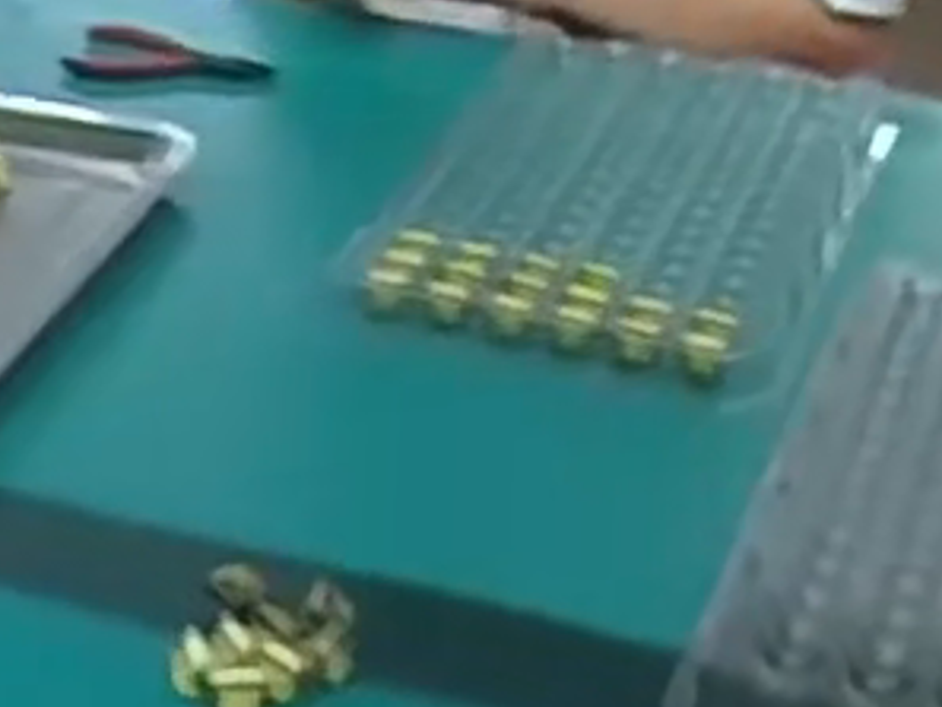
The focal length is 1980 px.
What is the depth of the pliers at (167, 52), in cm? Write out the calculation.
Opposite edges: (62, 64), (273, 66)
Actual size parallel to the image plane ≈ 12.3 cm
Size in the image = √((273 − 62)² + (66 − 64)²) = 211 px
Distance = focal length × actual size ÷ size in the image = 1980 × 12.3 ÷ 211 = 115.4 cm
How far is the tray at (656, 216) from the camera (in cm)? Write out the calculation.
Opposite edges: (358, 296), (896, 126)
Actual size parallel to the image plane ≈ 28.8 cm
Size in the image = √((896 − 358)² + (296 − 126)²) = 564 px
Distance = focal length × actual size ÷ size in the image = 1980 × 28.8 ÷ 564 = 101.1 cm
